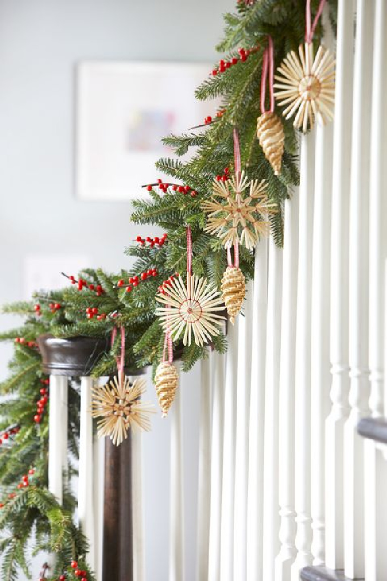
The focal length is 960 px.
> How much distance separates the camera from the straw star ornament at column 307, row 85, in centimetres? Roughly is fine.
99
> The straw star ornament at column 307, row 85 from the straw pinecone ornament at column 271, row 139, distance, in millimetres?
67
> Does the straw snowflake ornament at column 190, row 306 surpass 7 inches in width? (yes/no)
No.
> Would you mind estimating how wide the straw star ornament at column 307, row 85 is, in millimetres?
62
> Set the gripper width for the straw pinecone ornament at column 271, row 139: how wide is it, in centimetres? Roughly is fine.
3
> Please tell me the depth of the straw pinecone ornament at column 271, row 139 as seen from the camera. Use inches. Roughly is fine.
40
